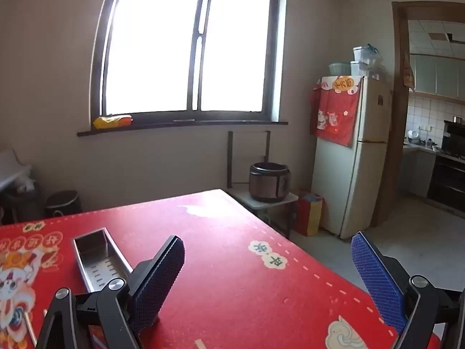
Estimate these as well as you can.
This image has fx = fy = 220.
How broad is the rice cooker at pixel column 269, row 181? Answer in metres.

0.263

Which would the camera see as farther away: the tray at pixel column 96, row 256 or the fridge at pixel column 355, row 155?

fridge

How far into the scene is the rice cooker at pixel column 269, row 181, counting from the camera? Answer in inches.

54.4

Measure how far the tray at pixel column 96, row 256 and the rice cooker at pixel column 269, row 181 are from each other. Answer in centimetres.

110.8

